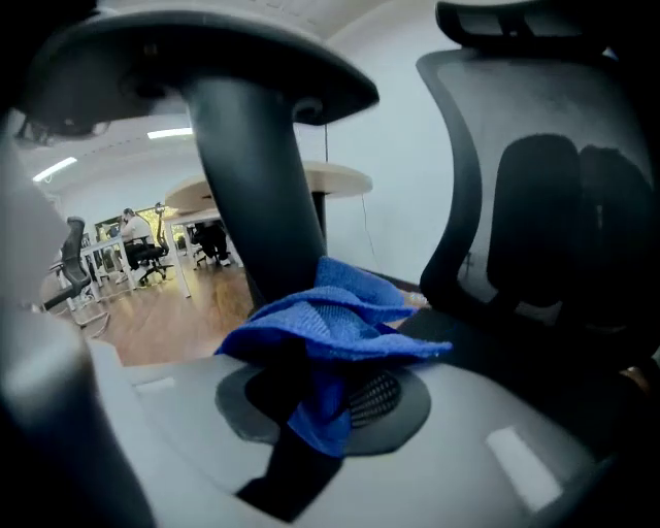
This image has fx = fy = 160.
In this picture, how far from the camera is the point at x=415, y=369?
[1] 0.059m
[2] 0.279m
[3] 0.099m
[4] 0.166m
1
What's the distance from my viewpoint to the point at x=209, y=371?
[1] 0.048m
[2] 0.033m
1
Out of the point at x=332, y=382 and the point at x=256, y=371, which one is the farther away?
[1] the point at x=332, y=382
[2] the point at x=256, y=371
1
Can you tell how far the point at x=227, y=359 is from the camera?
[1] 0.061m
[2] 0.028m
1
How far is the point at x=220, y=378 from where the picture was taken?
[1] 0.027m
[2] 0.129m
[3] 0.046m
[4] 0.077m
3
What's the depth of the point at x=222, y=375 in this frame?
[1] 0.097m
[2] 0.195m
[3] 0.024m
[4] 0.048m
4
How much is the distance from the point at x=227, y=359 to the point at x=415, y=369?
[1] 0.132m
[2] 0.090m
2
